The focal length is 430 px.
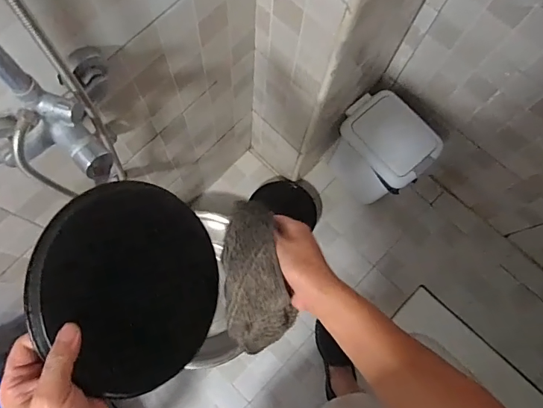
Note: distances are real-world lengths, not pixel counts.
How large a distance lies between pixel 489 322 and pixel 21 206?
135.5 cm

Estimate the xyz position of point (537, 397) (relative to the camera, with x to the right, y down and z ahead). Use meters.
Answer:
(0.789, 0.575, 1.342)

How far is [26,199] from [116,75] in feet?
0.895

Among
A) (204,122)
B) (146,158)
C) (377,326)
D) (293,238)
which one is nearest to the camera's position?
(377,326)

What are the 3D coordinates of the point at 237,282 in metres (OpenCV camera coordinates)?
(-0.041, 0.094, 0.511)

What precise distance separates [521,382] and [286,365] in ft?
2.307

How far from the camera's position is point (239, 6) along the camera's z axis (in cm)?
80.0

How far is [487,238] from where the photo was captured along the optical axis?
1.400 metres

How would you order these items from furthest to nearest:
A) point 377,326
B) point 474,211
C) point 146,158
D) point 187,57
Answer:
point 474,211 → point 146,158 → point 187,57 → point 377,326

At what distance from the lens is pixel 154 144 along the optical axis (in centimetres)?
92.7

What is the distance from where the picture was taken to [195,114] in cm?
97.8

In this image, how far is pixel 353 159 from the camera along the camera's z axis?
57.13 inches

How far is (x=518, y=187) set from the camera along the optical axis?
1.252 meters

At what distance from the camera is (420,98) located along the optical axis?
1.313 meters

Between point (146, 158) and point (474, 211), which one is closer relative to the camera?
point (146, 158)

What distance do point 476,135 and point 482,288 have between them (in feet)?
1.596

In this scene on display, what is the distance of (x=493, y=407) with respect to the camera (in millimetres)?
409

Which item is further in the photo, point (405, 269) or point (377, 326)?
point (405, 269)

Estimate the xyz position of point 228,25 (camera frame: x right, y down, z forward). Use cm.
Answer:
(-8.3, -34.1, 81.1)

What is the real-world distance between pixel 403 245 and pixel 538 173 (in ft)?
1.520

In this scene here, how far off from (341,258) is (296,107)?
2.267 feet

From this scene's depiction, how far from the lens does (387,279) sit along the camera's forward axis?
1.504m

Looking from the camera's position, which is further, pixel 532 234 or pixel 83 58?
pixel 532 234
